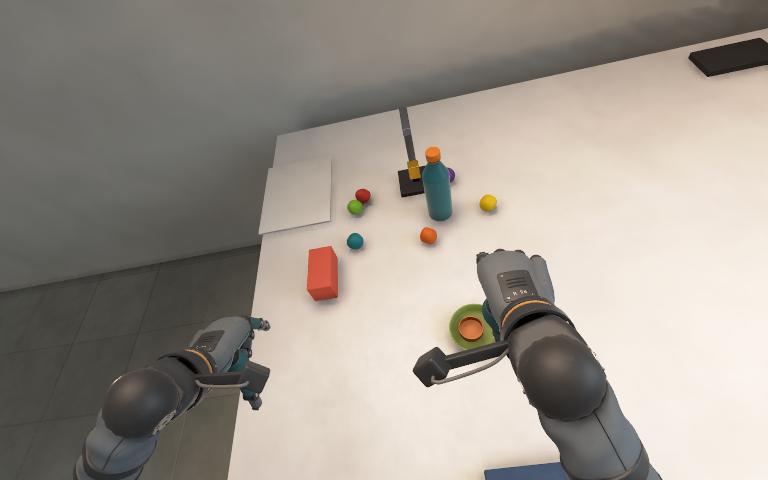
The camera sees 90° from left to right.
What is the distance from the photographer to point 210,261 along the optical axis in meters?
2.171

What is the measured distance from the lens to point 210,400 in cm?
169.5

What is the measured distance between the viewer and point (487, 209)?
1.012m

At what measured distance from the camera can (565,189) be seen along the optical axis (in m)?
1.021

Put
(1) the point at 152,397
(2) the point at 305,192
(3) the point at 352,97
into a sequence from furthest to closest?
(3) the point at 352,97 → (2) the point at 305,192 → (1) the point at 152,397

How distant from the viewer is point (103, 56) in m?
1.297

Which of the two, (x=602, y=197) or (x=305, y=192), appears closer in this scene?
(x=602, y=197)

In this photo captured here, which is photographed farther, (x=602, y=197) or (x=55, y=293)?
(x=55, y=293)

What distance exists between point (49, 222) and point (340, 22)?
1.750m

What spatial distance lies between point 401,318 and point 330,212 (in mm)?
401

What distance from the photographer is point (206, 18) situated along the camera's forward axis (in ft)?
4.026

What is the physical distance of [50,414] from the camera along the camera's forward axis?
1811mm

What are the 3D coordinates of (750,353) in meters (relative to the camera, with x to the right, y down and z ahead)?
(0.679, 0.210, 0.720)

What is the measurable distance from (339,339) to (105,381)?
1616 millimetres

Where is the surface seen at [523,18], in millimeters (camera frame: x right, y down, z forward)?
(465, -739, 1297)

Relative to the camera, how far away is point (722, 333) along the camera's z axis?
29.49 inches

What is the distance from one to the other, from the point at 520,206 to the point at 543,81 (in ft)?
1.803

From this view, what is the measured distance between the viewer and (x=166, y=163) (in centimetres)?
167.3

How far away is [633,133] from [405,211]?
673mm

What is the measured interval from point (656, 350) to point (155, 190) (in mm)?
1944

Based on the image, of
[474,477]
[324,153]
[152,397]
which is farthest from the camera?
[324,153]

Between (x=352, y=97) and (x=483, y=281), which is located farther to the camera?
(x=352, y=97)

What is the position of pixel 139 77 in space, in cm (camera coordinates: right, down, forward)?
(-85.7, -57.0, 136.3)
